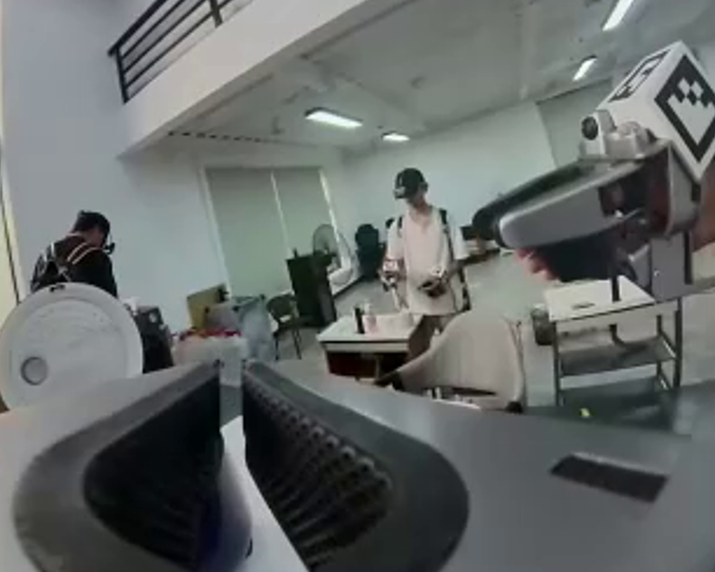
The surface at (463, 171) appears at a camera distance of 21 feet.
The estimated depth of the surface at (162, 353) from the camera is 8 feet.
Measured from the camera, the surface at (517, 101) is 19 feet away.
The distance from the camera to the surface at (482, 157) is 20 feet.
Comparing the surface at (164, 24) with the surface at (258, 185), the nearer to the camera is the surface at (164, 24).
The distance separating the surface at (517, 101) and the surface at (482, 157) is roughly 4 feet.
